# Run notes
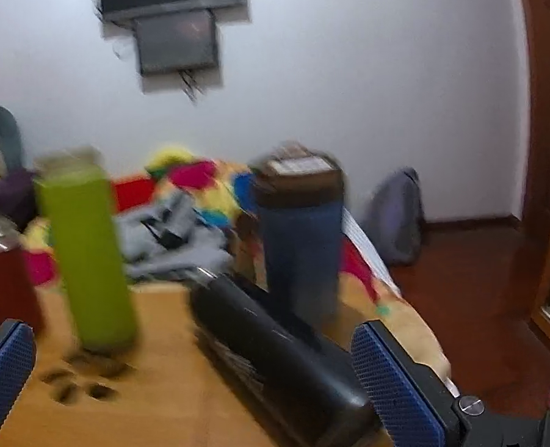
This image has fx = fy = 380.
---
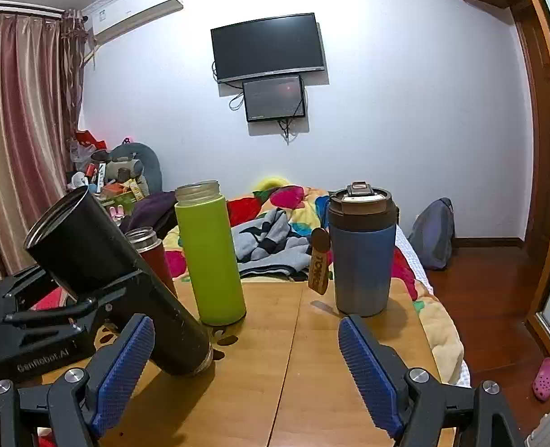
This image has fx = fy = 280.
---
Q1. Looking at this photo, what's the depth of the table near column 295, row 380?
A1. Seen from the camera, the table near column 295, row 380 lies at a depth of 0.24 m.

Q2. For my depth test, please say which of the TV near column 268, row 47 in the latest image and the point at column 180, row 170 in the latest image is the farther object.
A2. Between the TV near column 268, row 47 in the latest image and the point at column 180, row 170 in the latest image, the greater distance from the camera belongs to the point at column 180, row 170 in the latest image.

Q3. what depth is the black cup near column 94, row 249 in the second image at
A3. The range from the camera to the black cup near column 94, row 249 in the second image is 0.14 m.

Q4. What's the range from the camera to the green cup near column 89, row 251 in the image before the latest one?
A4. The estimated depth of the green cup near column 89, row 251 in the image before the latest one from the camera is 0.28 m.

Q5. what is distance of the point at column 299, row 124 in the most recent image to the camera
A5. The point at column 299, row 124 in the most recent image sits 1.82 m from the camera.

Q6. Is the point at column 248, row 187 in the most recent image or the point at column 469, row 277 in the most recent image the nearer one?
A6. Between the point at column 469, row 277 in the most recent image and the point at column 248, row 187 in the most recent image, the nearer to the camera turns out to be the point at column 469, row 277 in the most recent image.

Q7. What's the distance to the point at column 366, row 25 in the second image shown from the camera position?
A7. The depth of the point at column 366, row 25 in the second image shown is 1.49 m.

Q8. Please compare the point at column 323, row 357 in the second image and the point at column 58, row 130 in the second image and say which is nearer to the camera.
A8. In the comparison between the point at column 323, row 357 in the second image and the point at column 58, row 130 in the second image, the closer to the camera is the point at column 323, row 357 in the second image.

